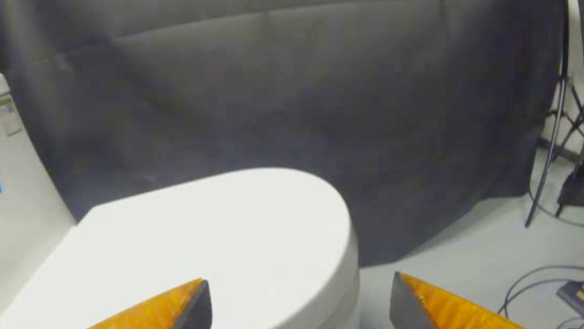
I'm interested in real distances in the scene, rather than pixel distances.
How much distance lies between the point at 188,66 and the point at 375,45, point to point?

0.368 m

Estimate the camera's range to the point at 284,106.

0.671 m

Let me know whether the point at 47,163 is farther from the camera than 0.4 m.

yes

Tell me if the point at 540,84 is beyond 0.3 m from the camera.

yes

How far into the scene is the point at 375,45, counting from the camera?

0.613 m

